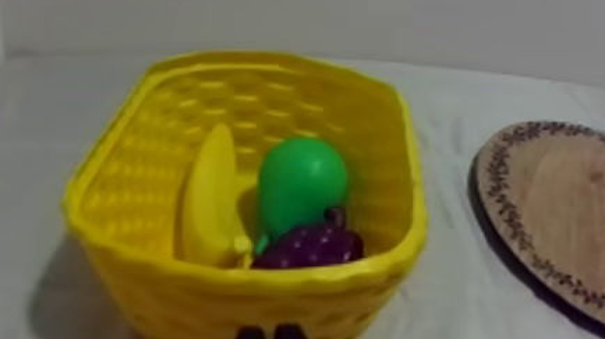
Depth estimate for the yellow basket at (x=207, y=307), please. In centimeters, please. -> 22.6
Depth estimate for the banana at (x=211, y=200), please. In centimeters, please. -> 35.1
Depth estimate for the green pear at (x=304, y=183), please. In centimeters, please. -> 36.7
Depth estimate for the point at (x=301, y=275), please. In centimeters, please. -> 22.1
